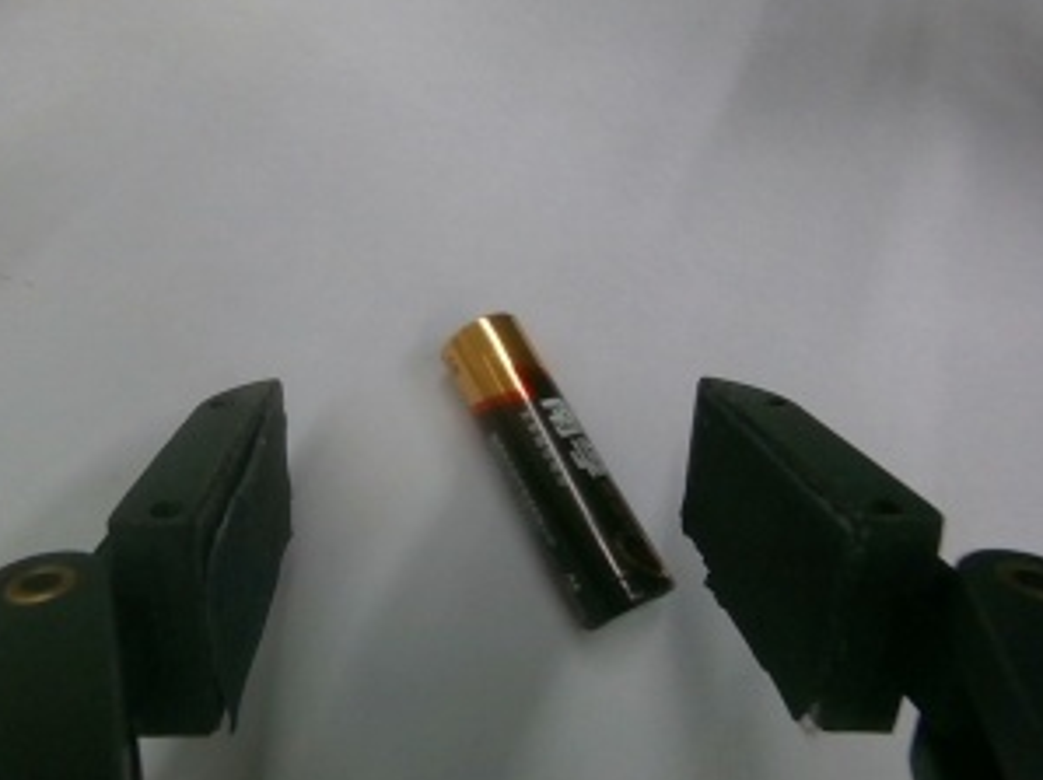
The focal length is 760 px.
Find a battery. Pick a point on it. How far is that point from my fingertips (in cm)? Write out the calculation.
Where the fingertips would meet: at (481, 438), depth ≈ 11.4 cm
Battery: at (551, 470), depth ≈ 11.2 cm
Ahead = object depth − fingertip depth = 11.2 − 11.4 = -0.2 cm
Right of the fingertips ≈ 1.0 cm
Down from the fingertips ≈ 0.5 cm
Total distance = √(ahead² + right² + down²) = √((-0.2)² + 1.0² + 0.5²) = 1.1 cm
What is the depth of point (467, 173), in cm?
15.7
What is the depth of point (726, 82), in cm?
18.8
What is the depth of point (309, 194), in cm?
14.7
